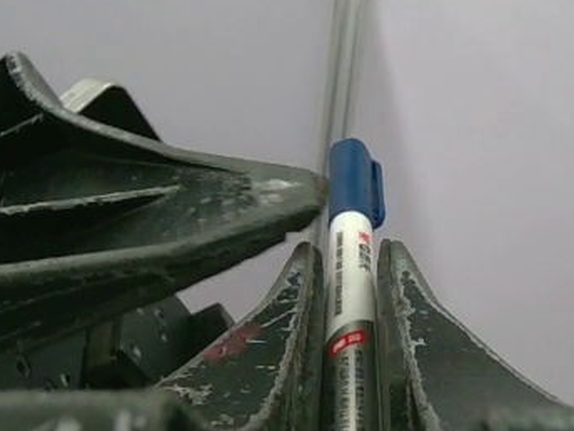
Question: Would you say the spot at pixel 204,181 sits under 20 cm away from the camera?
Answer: yes

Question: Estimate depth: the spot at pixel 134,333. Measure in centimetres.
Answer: I'd estimate 22.9 cm.

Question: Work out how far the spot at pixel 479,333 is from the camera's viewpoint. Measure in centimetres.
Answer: Somewhere near 85.6 cm.

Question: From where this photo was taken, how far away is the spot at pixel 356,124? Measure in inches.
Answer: Roughly 39.1 in from the viewpoint.

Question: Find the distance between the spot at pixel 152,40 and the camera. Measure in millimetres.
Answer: 783 mm.

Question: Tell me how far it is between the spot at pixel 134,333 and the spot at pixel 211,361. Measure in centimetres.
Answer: That's roughly 14.9 cm.

